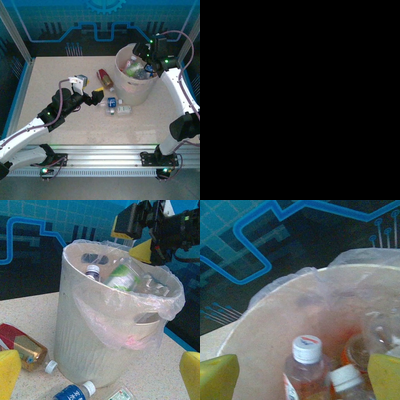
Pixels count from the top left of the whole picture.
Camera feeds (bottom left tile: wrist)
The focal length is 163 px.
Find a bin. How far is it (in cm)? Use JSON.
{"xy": [84, 337], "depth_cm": 31.1}
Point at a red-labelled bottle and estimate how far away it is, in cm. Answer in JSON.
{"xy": [16, 345], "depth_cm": 38.6}
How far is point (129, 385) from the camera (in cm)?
44.9
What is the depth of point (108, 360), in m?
0.338
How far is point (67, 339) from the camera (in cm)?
34.8
